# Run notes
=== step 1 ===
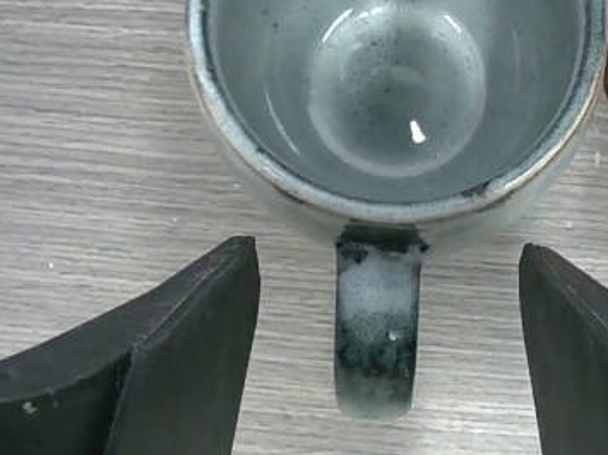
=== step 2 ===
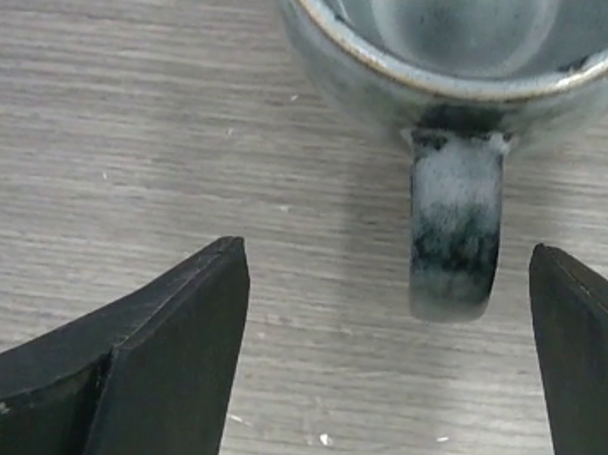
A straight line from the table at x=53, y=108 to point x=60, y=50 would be 1.9 cm long.
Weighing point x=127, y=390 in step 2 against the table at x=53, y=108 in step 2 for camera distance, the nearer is point x=127, y=390 in step 2.
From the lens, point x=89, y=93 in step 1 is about 22.8 cm away.
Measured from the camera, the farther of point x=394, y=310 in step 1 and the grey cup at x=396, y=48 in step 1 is the grey cup at x=396, y=48 in step 1.
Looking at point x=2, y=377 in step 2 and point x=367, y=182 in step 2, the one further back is point x=367, y=182 in step 2.
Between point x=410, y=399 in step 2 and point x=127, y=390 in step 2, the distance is 13.6 cm.
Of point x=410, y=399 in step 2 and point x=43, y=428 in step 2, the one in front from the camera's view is point x=43, y=428 in step 2.
